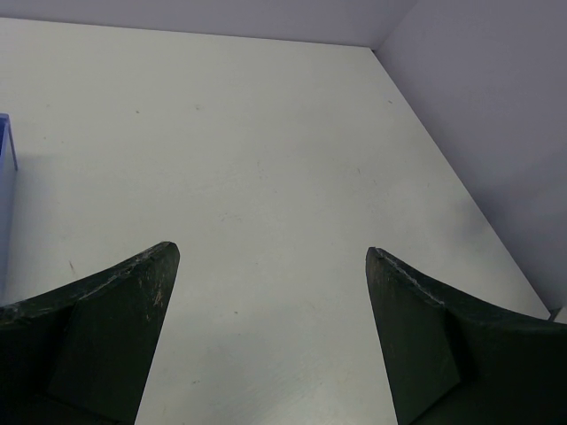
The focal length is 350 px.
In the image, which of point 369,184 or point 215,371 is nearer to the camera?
point 215,371

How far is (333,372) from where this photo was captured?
0.394 metres

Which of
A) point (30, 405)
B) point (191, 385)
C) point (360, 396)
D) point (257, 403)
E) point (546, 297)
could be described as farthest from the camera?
point (546, 297)

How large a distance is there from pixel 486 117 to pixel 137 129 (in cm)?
67.8

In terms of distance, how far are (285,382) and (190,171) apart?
26.3 centimetres

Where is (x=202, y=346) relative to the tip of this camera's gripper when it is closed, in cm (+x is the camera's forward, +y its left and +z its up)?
(18.8, 7.3, -11.1)

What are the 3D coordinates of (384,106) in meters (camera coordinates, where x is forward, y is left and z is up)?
(0.731, -0.212, 0.230)

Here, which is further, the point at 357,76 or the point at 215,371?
the point at 357,76

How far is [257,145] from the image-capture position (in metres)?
0.497

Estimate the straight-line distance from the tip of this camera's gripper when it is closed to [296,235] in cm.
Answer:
31.0

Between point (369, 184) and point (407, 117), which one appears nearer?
point (369, 184)

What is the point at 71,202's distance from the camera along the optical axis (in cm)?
33.8

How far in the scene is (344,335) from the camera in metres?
0.423

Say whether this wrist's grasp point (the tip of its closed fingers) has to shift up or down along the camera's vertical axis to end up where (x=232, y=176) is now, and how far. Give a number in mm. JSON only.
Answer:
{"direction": "up", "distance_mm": 67}

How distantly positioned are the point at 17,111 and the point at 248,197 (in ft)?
0.856

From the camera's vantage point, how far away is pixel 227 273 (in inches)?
15.18

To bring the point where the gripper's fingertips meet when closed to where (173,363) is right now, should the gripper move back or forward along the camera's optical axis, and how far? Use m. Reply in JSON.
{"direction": "forward", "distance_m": 0.169}

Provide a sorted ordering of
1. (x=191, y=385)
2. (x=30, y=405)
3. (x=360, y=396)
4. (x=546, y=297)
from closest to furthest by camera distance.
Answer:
1. (x=30, y=405)
2. (x=191, y=385)
3. (x=360, y=396)
4. (x=546, y=297)

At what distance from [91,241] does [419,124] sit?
27.39 inches

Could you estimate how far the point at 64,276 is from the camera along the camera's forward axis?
0.307 meters

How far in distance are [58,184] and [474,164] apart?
0.770 meters

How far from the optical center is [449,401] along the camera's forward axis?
0.247 ft

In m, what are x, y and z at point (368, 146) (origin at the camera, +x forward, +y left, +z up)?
(0.634, -0.156, 0.126)

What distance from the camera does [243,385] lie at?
339mm

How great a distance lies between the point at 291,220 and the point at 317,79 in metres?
0.330

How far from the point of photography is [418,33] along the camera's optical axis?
2.545 feet

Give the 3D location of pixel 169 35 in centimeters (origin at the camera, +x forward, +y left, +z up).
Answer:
(51.3, 16.9, 26.8)
